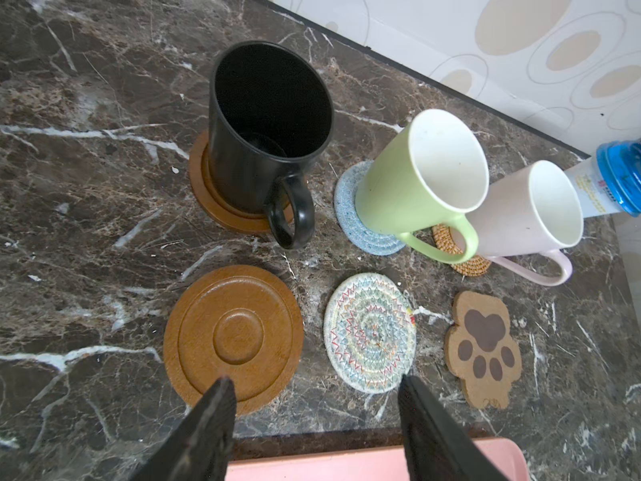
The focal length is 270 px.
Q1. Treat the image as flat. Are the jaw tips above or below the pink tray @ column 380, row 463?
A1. above

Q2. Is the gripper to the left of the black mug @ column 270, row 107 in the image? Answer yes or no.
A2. no

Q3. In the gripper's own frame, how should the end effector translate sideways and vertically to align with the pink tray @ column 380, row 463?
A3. right by 5.8 centimetres / down by 19.1 centimetres

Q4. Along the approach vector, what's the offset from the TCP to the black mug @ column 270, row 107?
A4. ~17.8 centimetres

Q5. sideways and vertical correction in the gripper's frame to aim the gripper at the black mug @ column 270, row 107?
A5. left by 3.7 centimetres / up by 7.9 centimetres

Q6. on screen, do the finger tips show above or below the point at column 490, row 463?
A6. above

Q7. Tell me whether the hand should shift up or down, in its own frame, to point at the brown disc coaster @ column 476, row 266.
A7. down

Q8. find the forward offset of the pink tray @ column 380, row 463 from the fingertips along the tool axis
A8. ~7.0 centimetres

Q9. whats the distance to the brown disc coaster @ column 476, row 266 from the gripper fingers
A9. ~32.3 centimetres

